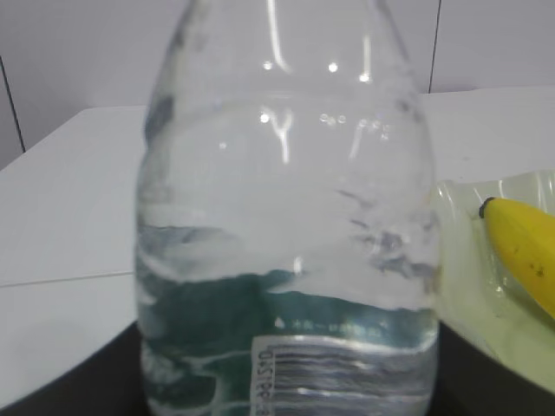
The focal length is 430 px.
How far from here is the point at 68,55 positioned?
2.482ft

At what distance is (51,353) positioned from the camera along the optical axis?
0.177m

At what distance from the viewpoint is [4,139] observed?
2.631ft

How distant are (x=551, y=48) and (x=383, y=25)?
1.269ft

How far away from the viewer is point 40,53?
2.458 ft

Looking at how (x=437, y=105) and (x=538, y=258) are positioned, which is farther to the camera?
(x=437, y=105)

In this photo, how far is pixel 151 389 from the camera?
2.97 inches

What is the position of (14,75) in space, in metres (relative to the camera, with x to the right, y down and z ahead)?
(-0.464, -0.207, 0.757)

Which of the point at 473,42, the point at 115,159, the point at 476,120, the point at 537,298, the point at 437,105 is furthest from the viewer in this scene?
the point at 473,42

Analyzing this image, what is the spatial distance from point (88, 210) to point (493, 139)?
1.249 ft

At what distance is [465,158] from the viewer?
38.2cm

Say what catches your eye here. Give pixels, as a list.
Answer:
- water bottle (286, 217)
- plate (460, 208)

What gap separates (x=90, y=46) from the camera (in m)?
0.756

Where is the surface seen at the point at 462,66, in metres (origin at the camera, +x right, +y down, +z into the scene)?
(0.375, -0.259, 0.874)

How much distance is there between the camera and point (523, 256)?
220 millimetres

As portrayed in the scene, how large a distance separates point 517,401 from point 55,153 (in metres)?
0.425

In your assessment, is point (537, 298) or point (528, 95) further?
point (528, 95)
